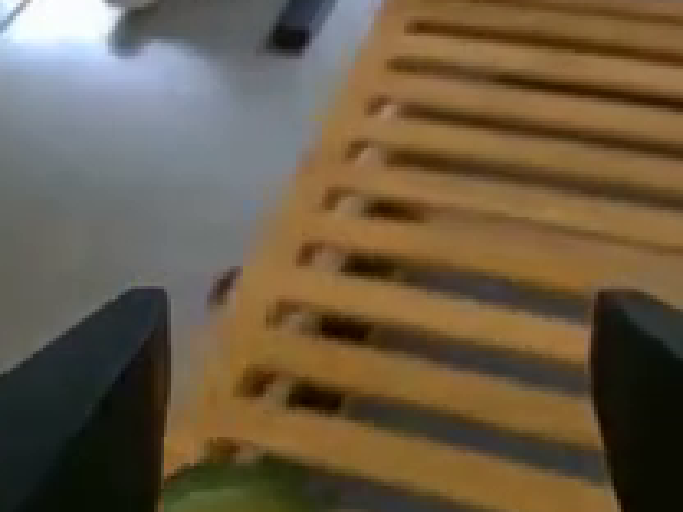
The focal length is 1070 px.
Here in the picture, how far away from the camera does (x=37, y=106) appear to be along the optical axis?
6.801ft

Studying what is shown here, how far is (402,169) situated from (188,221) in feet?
4.80

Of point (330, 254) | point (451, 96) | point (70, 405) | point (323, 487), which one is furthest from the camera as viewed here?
point (451, 96)

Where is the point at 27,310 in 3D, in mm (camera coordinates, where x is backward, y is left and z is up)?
(-1700, 507, -85)

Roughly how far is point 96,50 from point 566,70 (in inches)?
74.87

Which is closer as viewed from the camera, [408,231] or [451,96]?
[408,231]

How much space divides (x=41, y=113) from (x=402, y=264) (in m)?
1.83

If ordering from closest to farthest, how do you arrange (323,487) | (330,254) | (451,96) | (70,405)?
(70,405) < (323,487) < (330,254) < (451,96)

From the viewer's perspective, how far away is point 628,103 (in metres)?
0.41

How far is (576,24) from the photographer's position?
17.20 inches

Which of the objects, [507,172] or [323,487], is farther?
[507,172]

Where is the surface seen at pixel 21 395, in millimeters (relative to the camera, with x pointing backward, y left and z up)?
(-79, 24, -10)

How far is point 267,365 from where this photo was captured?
32.9 centimetres

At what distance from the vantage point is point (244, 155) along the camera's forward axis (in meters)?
1.92

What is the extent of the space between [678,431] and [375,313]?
0.25 m

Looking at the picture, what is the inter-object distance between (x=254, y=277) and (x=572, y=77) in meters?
0.15

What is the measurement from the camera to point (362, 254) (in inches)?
14.08

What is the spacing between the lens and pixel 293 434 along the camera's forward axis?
31.3cm

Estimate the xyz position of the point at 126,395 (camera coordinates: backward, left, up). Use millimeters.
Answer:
(-87, 18, -11)

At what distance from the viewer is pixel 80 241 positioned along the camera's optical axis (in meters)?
1.80

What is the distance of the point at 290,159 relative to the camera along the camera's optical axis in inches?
74.92

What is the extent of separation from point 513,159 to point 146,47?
1899 mm
